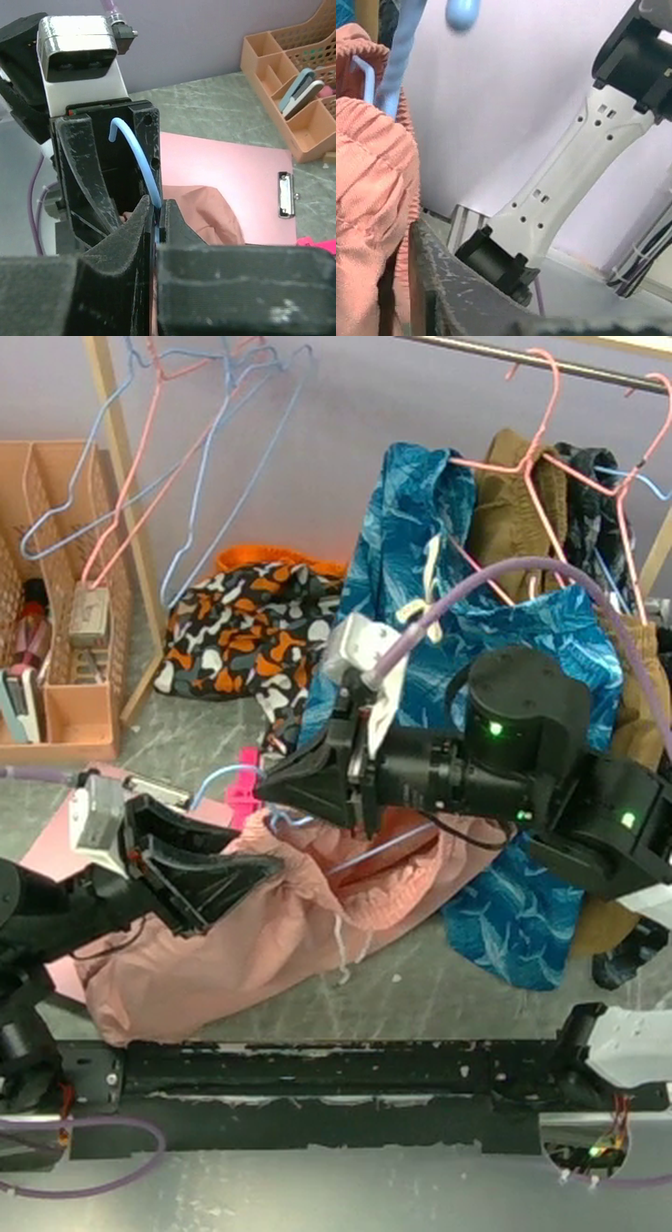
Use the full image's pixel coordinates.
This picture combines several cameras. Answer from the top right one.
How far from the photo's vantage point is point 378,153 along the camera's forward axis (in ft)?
0.426

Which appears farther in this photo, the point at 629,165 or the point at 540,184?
the point at 629,165

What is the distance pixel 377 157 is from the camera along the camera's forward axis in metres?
0.129

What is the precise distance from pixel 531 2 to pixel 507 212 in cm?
34.0

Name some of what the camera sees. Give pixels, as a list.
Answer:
- light-blue wire hanger (404,46)

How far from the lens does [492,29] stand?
72.2 cm

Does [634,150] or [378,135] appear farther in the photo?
[634,150]

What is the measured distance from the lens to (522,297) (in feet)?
1.671

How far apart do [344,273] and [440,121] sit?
0.676m

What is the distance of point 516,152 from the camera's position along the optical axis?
80.2 cm

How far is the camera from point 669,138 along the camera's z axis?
2.592ft

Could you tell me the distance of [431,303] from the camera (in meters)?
0.086

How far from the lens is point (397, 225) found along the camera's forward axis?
0.130 m

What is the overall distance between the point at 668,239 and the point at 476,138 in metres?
0.331

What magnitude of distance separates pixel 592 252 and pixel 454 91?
368mm

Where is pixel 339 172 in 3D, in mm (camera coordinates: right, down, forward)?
(-44, 1, 123)

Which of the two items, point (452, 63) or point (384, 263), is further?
point (452, 63)

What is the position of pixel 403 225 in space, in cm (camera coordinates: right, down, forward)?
(-2.8, 1.6, 13.1)
